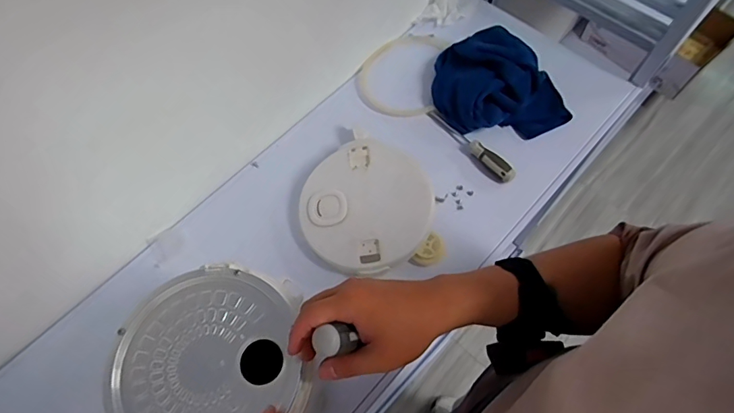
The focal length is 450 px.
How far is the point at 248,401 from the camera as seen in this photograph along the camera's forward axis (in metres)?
0.420

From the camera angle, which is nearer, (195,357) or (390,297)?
(390,297)

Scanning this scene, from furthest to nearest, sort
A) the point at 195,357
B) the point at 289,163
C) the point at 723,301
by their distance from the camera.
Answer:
the point at 289,163 → the point at 195,357 → the point at 723,301

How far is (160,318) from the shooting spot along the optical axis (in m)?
0.457

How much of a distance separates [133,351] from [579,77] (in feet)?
2.652

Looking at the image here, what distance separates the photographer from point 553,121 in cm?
76.6

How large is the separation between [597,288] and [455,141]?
393 mm

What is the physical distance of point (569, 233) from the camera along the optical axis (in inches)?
67.28

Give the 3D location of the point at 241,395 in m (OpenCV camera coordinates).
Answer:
(-0.119, 0.178, 0.423)

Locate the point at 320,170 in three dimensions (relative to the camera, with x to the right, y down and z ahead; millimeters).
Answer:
(-73, -57, 707)

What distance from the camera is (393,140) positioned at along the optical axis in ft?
2.599

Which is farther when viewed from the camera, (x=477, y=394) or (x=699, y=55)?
(x=699, y=55)

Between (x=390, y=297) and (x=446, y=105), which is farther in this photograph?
(x=446, y=105)

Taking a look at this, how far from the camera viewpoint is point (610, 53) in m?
1.855

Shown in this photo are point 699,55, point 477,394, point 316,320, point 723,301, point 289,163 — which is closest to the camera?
point 723,301

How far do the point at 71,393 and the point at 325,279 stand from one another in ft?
1.262

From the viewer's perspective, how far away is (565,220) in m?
1.731

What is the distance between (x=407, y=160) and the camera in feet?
2.390

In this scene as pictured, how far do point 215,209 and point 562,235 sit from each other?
140.4 cm

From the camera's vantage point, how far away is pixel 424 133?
78.6 centimetres

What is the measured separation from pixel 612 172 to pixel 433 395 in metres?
1.123

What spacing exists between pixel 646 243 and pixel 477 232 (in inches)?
11.81

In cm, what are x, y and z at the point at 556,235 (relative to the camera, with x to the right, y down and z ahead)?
(73.0, 11.3, 171.7)
